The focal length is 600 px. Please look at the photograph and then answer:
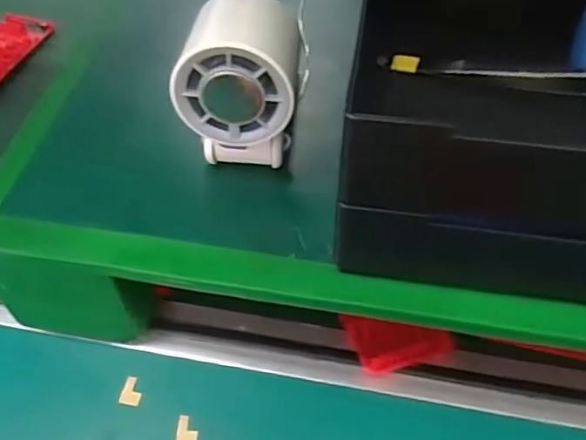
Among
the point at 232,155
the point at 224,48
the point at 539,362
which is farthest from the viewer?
the point at 539,362

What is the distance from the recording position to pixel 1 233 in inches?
12.93

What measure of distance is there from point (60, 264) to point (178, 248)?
0.249 ft

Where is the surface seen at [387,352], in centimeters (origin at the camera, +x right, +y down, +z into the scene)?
(6.0, 8.5, 38.9)

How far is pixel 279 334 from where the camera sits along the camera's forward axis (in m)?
0.430

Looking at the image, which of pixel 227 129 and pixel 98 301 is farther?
pixel 98 301

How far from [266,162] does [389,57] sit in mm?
90

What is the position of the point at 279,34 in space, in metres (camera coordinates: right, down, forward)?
(-0.007, -0.097, 0.316)

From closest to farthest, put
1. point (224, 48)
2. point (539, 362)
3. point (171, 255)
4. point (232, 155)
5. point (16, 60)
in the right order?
1. point (224, 48)
2. point (171, 255)
3. point (232, 155)
4. point (539, 362)
5. point (16, 60)

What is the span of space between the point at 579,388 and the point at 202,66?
0.322 meters

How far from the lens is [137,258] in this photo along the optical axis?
31.7 centimetres

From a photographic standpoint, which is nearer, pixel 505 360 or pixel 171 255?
pixel 171 255

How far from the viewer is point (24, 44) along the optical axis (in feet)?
1.958

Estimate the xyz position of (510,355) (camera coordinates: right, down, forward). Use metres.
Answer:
(0.147, 0.092, 0.412)

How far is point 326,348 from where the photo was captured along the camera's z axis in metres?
0.431

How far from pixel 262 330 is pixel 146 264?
0.137m

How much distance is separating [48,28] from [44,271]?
0.373 metres

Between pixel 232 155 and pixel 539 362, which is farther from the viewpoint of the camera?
pixel 539 362

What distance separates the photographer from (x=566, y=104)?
31.6 cm

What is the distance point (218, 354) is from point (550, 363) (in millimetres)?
225

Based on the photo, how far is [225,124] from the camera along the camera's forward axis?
316 mm

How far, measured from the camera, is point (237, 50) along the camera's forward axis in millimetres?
285

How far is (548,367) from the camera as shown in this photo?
1.349 ft
